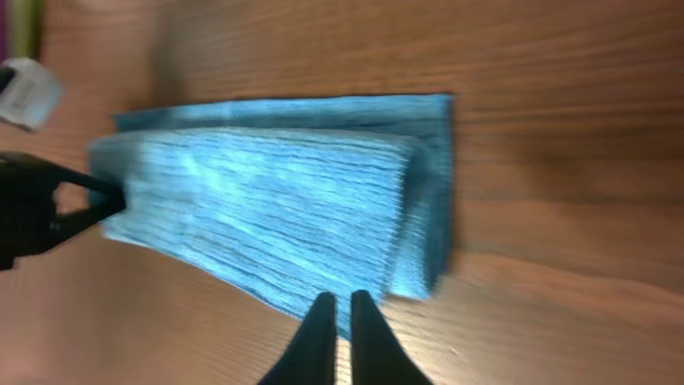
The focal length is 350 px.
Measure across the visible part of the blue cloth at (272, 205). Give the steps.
Real size ≈ 13.0 cm
Edge pixels: (270, 99), (275, 307)
Size in pixels = √((275 − 270)² + (307 − 99)²) = 208 px
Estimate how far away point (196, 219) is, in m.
0.238
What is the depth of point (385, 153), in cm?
15.5
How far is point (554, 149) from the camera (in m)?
0.148
